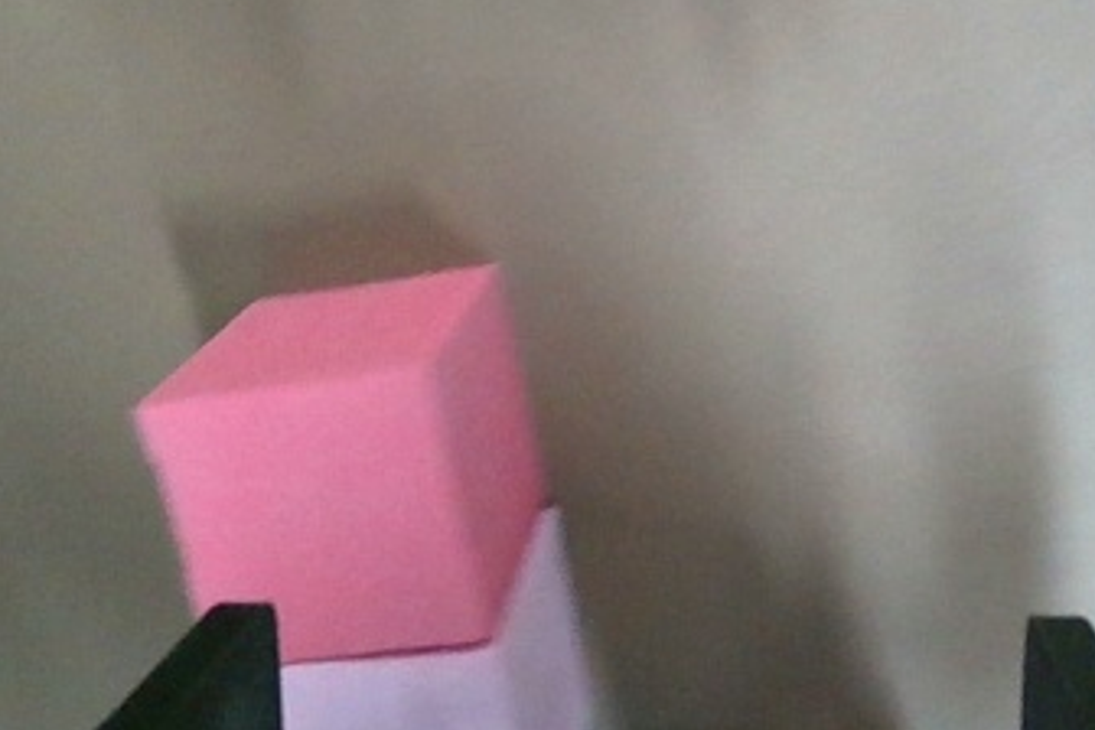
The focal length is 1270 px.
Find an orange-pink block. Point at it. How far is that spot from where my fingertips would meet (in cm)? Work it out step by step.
Where the fingertips would meet: at (654, 680), depth ≈ 16.4 cm
Orange-pink block: at (343, 448), depth ≈ 23.9 cm
Forward = object depth - fingertip depth = 23.9 - 16.4 = 7.5 cm
Right of the fingertips ≈ -6.4 cm
Down from the fingertips ≈ -1.6 cm
Total distance = sqrt(forward^2 + right^2 + down^2) = sqrt(7.5^2 + (-6.4)^2 + (-1.6)^2) = 10.0 cm
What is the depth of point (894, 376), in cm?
29.2
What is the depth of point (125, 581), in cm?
31.8
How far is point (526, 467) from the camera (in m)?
0.292
